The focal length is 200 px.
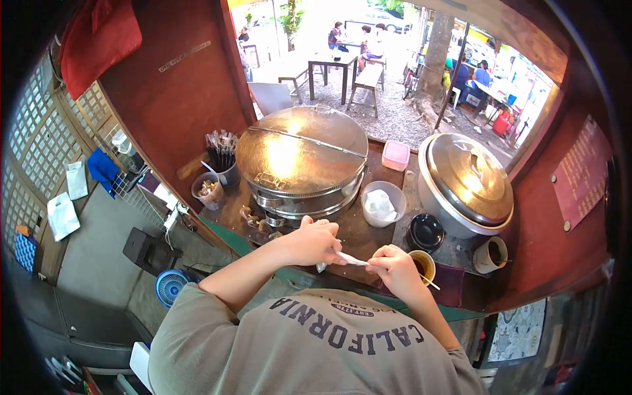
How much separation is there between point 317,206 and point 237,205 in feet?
1.00

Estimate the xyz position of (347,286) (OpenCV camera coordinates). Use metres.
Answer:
(0.106, 0.251, 0.602)

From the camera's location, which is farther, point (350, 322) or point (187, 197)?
point (187, 197)

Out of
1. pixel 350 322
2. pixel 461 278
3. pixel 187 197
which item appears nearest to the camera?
pixel 350 322

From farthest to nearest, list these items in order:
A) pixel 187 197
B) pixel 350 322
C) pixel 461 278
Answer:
pixel 187 197
pixel 461 278
pixel 350 322

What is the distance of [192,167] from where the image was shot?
2.019 ft

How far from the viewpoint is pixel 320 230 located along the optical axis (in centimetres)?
37.2

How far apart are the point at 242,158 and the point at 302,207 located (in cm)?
23.7

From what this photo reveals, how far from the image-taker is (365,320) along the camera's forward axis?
0.26m

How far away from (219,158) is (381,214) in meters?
0.61

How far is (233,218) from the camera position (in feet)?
2.23

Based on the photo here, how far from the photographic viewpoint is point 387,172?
2.562 feet

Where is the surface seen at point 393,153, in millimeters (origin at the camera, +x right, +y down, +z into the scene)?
(314, -214, 738)

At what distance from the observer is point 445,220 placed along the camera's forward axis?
54.8 centimetres

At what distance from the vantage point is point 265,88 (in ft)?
2.31

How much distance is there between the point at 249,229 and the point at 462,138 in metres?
0.86

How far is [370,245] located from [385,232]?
3.16 inches

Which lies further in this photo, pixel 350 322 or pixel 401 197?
pixel 401 197

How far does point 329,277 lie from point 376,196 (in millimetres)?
309

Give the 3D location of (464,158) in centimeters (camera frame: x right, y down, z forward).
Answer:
(50.8, -16.4, 52.9)

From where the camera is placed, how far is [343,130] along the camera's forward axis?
603mm

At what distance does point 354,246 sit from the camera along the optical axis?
60.1 centimetres
